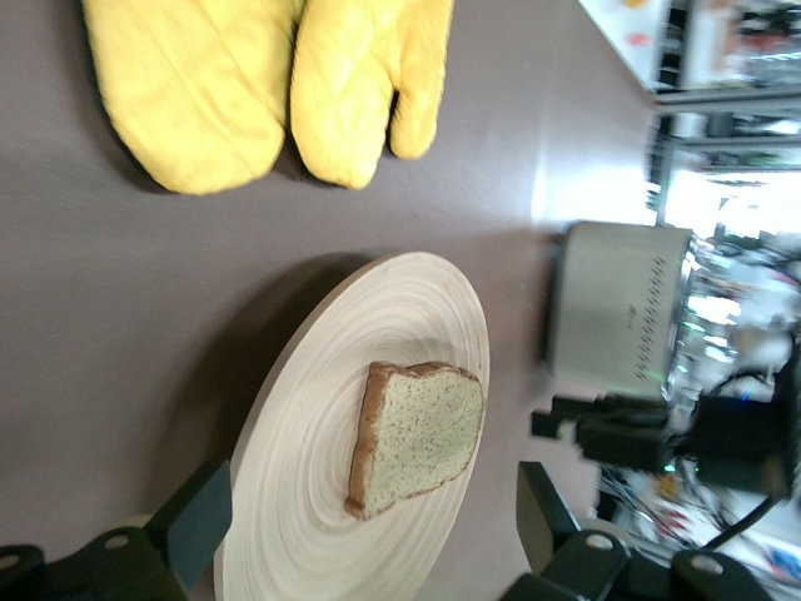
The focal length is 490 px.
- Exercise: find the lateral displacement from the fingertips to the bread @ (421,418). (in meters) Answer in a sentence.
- That's 0.023 m to the right.
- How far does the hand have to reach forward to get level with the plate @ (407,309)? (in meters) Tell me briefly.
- 0.206 m.
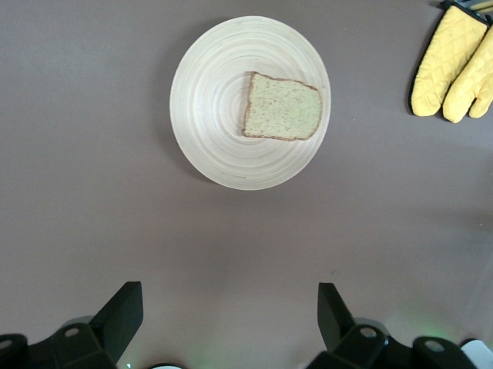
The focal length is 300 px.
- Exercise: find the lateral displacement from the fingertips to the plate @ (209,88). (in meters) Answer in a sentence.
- That's 0.060 m to the left.
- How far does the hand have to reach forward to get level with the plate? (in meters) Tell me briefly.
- 0.383 m.
